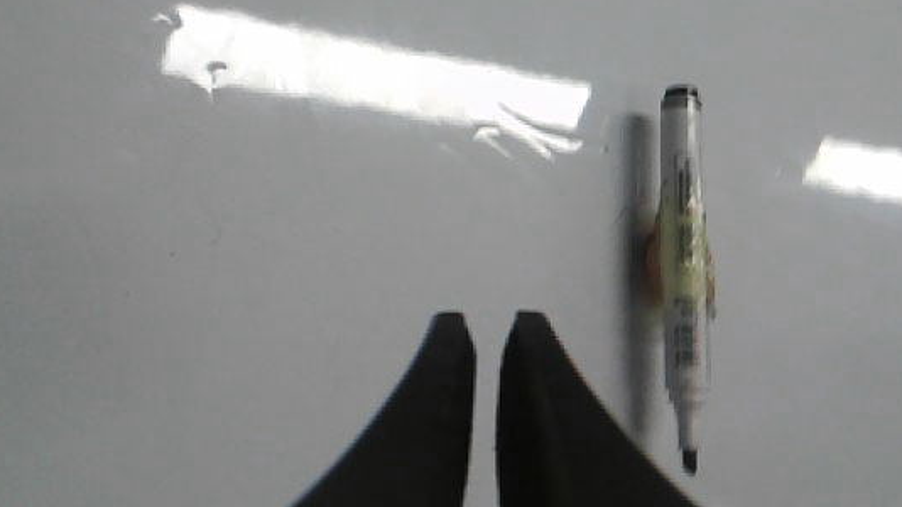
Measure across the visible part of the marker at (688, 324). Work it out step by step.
True size ≈ 13.3 cm
Edges: (675, 87), (697, 465)
Size in pixels = √((697 - 675)² + (465 - 87)²) = 379 px
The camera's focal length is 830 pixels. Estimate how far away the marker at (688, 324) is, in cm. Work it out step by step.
Distance = focal length · true size / size in pixels = 830 · 13.3 / 379 = 29.1 cm
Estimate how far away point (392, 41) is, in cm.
27.4
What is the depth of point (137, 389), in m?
0.219
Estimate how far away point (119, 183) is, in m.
0.225
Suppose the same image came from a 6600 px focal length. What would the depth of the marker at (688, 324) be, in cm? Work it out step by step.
Distance = focal length · true size / size in pixels = 6600 · 13.3 / 379 = 231.6 cm
